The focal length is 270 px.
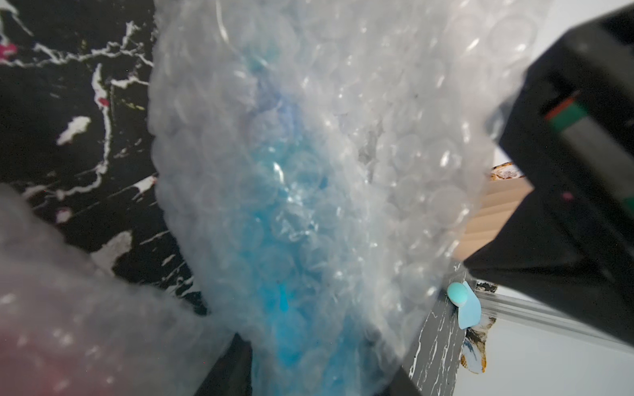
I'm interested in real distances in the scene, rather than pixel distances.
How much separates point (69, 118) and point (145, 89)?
25 mm

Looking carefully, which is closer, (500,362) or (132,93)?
(132,93)

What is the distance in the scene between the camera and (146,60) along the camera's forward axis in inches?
3.70

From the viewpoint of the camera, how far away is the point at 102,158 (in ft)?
0.284

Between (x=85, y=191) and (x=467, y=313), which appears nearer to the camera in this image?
(x=85, y=191)

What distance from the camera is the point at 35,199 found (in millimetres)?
75

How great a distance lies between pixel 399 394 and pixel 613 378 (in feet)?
2.425

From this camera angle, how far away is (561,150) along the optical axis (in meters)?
0.075

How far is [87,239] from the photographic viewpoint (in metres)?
0.085

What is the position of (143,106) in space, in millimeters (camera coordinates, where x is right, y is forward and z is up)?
(-63, 95, 31)

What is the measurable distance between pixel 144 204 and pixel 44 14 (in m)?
0.059

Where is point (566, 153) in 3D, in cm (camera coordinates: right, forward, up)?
(6.7, 7.4, 1.1)

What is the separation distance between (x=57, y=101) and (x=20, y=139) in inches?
0.54

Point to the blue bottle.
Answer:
(283, 207)

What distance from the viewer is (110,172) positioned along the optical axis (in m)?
0.089

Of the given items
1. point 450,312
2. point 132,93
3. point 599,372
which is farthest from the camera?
point 599,372

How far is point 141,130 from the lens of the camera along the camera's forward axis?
0.095 meters

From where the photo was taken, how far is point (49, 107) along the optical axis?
0.076 metres
